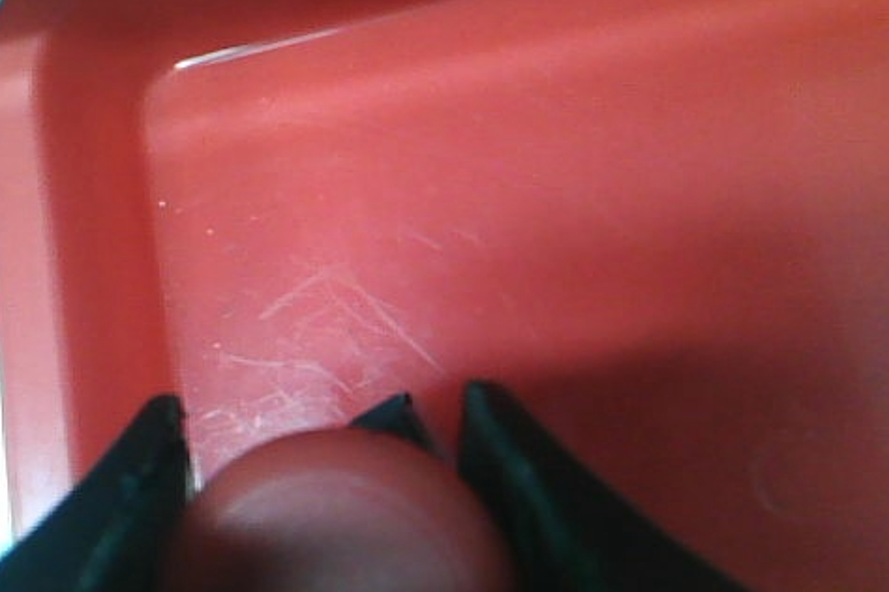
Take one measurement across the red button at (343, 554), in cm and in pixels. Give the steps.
Actual size ≈ 3.3 cm
Edge pixels: (167, 554), (507, 554)
Size in pixels = 507 - 167 = 340 px
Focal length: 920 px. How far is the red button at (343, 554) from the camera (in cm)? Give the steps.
Distance from the camera = focal length * actual size / size in pixels = 920 * 3.3 / 340 = 8.9 cm
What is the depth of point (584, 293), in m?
0.184
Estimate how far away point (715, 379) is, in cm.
17.6
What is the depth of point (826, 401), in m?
0.172
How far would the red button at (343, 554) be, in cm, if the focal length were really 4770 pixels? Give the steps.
Distance from the camera = focal length * actual size / size in pixels = 4770 * 3.3 / 340 = 46.3 cm
